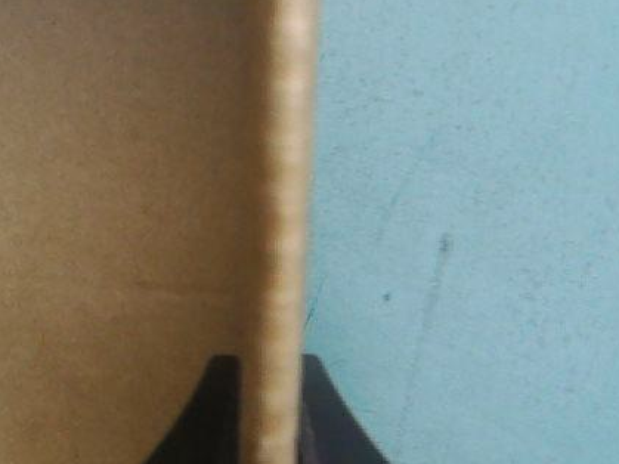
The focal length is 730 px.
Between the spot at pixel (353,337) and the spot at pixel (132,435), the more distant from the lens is the spot at pixel (353,337).
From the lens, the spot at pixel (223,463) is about 86mm away.
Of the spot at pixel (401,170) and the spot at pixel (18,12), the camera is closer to the spot at pixel (18,12).
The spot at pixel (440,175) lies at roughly 360mm from the camera.
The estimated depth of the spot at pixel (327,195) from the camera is 356mm.
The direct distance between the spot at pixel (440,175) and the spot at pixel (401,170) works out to 19mm.
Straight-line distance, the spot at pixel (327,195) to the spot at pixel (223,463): 274mm.
